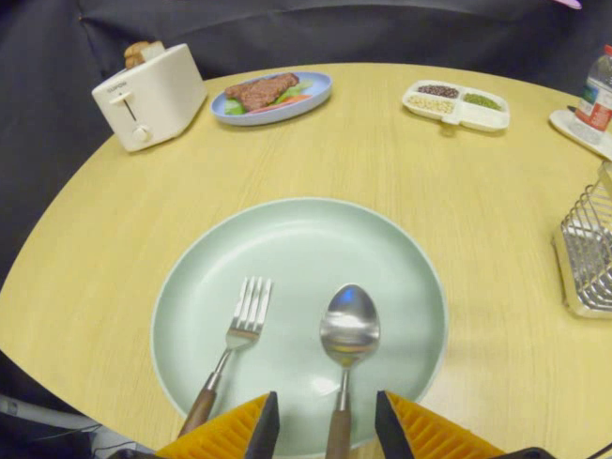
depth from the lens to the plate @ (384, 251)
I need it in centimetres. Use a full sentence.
In this image, the depth of the plate @ (384, 251) is roughly 21.3 centimetres.
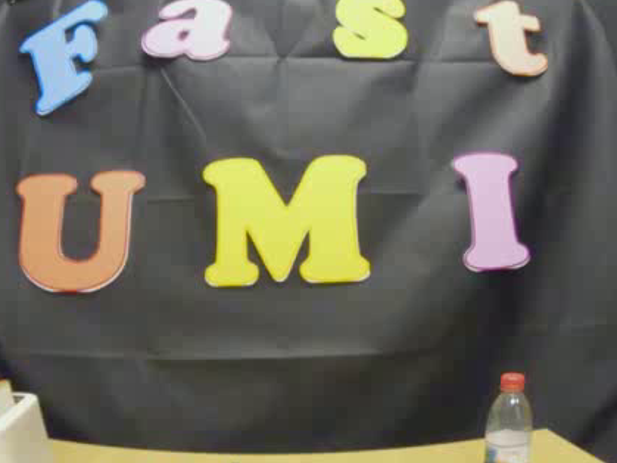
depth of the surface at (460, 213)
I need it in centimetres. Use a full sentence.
In this image, the depth of the surface at (460, 213) is roughly 97.9 centimetres.
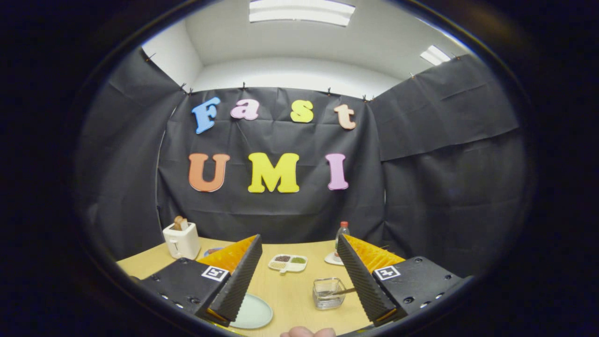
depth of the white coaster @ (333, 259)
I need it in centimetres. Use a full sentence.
In this image, the depth of the white coaster @ (333, 259) is roughly 55.6 centimetres.
